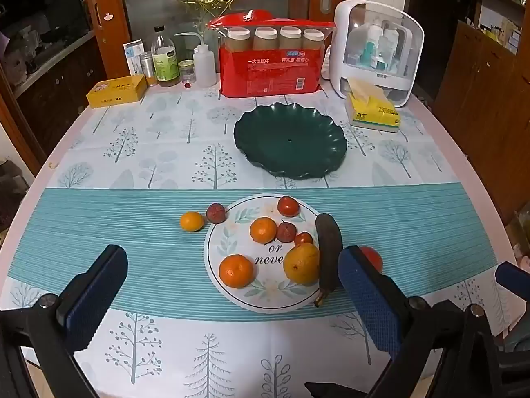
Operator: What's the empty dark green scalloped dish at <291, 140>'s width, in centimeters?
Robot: approximately 24.4 cm
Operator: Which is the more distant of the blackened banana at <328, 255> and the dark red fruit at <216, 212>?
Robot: the dark red fruit
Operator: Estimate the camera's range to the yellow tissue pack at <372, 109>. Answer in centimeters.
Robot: approximately 53.2 cm
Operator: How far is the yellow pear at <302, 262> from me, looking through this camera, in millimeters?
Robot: approximately 302 mm
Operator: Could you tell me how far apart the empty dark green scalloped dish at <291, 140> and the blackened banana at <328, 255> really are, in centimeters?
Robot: approximately 29.4 cm
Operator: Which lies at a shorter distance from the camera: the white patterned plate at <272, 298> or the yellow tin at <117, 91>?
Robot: the white patterned plate
